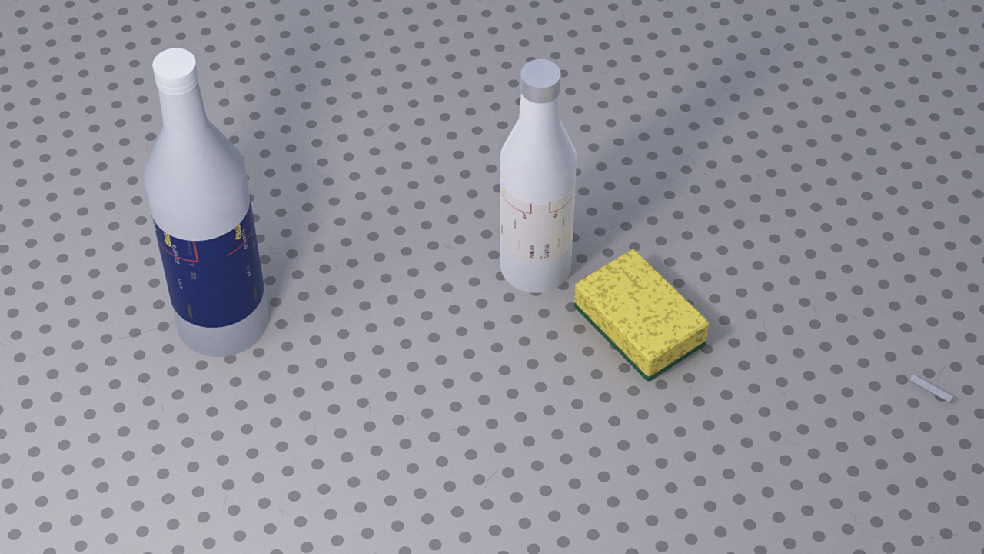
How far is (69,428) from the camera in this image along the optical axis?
1513mm

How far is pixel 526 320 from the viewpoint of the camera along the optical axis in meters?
1.578

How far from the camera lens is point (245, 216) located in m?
1.453

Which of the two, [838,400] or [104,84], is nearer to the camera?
[838,400]

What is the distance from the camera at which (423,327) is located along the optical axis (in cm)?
157.4

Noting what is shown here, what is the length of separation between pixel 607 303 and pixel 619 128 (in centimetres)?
22.4

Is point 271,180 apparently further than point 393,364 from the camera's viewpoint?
Yes

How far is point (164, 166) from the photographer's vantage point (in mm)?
1398

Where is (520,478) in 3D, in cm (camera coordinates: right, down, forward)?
(2.2, 15.6, 148.4)

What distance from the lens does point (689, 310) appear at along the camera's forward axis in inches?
60.80

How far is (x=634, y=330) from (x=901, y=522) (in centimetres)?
25.7

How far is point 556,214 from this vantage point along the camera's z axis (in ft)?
4.990

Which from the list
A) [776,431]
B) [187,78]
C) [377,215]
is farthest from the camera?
[377,215]

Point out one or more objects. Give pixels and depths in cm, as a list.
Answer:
- sponge (641, 315): 154.2 cm

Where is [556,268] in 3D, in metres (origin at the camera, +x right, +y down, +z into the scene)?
(0.053, -0.007, 1.577)

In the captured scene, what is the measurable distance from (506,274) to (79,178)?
1.287 feet

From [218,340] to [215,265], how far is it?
0.095 metres

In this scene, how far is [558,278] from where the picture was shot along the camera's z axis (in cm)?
159.0
